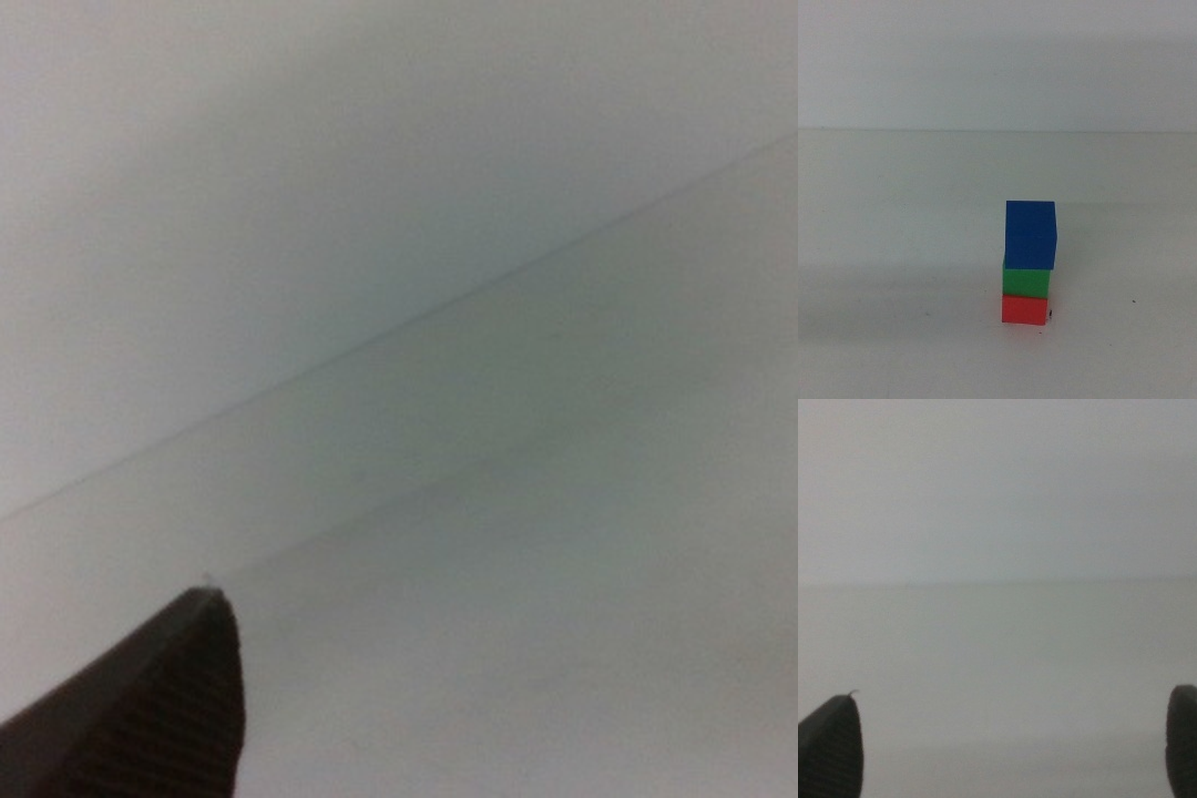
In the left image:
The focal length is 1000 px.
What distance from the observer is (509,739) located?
0.35 meters

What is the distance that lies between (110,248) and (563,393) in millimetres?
300

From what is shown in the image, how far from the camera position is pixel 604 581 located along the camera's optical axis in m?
0.39

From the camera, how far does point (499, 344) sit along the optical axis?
0.58 m

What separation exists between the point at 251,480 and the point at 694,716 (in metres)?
0.34

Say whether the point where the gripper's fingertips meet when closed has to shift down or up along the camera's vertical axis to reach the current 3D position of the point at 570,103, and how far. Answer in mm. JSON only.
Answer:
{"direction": "up", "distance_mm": 204}

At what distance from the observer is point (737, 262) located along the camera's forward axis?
20.29 inches

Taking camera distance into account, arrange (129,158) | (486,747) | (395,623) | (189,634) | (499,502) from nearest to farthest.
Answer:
(189,634) → (486,747) → (395,623) → (499,502) → (129,158)

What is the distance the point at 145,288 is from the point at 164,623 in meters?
0.56

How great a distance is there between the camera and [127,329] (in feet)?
2.17

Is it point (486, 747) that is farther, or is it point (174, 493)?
point (174, 493)

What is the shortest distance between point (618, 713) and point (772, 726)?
0.05 m

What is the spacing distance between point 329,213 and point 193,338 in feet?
0.41

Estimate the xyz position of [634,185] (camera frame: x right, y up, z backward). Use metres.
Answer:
(0.144, 0.131, -0.605)

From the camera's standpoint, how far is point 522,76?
56.7cm

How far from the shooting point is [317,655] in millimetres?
445

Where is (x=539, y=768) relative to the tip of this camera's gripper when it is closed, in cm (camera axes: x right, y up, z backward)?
(3.1, -9.3, -22.0)

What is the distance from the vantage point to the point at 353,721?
0.40 meters

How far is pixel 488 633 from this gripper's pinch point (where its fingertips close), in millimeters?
291

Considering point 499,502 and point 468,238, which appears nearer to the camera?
point 499,502

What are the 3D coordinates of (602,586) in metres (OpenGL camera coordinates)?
(0.080, -0.074, -0.389)

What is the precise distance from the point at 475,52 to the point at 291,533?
0.930 feet

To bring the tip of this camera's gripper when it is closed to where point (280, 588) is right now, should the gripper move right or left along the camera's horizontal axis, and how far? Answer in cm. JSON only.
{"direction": "left", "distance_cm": 7.5}

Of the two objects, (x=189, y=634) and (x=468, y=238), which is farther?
(x=468, y=238)

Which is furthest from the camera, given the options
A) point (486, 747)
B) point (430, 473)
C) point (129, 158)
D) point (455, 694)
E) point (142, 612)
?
point (129, 158)

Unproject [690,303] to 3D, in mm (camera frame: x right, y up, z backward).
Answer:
(151, 50, -510)

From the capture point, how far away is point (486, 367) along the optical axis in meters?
0.57
